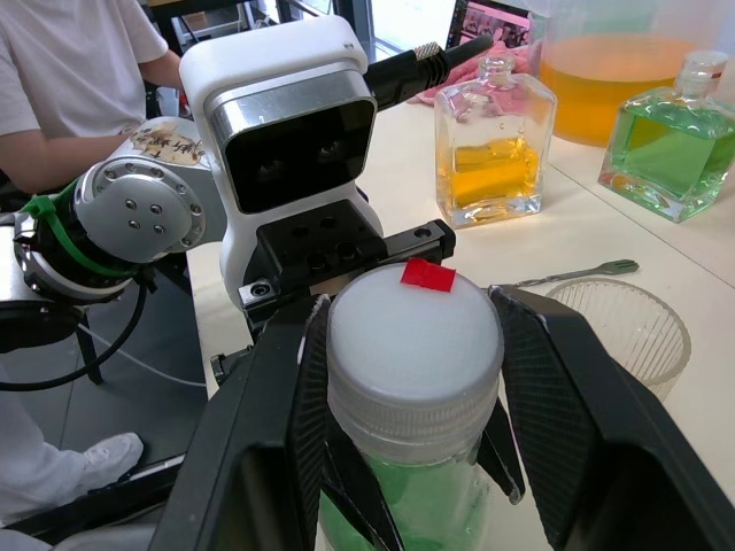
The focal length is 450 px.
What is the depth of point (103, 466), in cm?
101.9
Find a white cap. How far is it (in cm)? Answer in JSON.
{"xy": [415, 352], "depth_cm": 8.9}
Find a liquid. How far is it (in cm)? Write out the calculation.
Position in the image: (490, 180)
Endpoints: (439, 189), (538, 173)
Size in pixels = sqrt((538 - 439)^2 + (189 - 173)^2) = 100 px
Real size ≈ 9.0 cm
Depth = focal length * real size / size in pixels = 450 * 9.0 / 100 = 40.5 cm
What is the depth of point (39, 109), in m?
0.82
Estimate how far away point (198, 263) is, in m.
0.42
